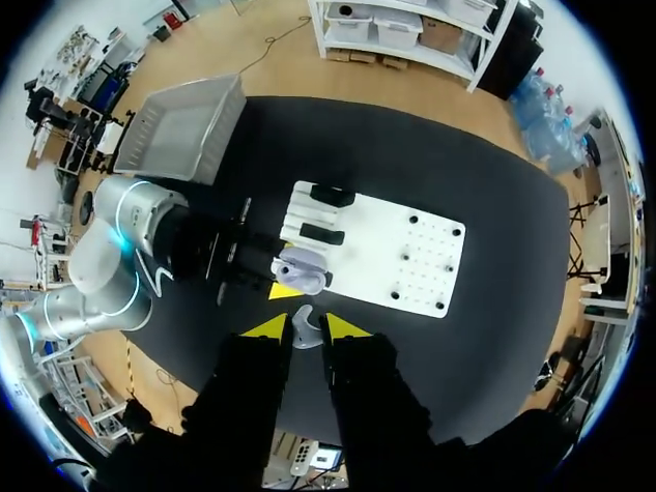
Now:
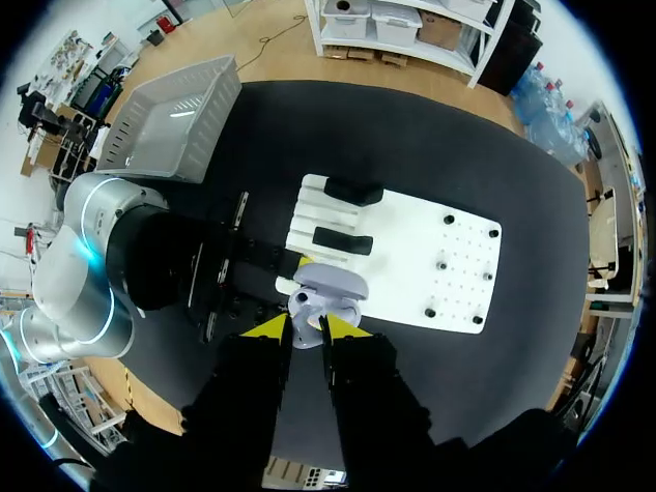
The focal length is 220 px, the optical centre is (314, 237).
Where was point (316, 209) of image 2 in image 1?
[304, 209]
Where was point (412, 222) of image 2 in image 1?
[381, 220]
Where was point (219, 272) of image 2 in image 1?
[228, 254]
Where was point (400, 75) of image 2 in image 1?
[400, 78]
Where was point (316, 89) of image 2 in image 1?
[309, 106]
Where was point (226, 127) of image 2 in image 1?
[233, 138]
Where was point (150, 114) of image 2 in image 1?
[164, 119]
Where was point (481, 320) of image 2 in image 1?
[443, 306]
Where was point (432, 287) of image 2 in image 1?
[397, 274]
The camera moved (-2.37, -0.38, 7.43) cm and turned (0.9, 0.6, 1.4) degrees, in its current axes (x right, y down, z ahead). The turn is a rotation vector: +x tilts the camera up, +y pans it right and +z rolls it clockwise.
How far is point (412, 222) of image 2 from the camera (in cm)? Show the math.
In image 1: (381, 220)
Lens distortion: too large to triangulate
Estimated depth: about 25.4 cm
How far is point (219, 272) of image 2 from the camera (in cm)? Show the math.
In image 1: (228, 254)
Lens distortion: too large to triangulate
Estimated depth: about 15.8 cm
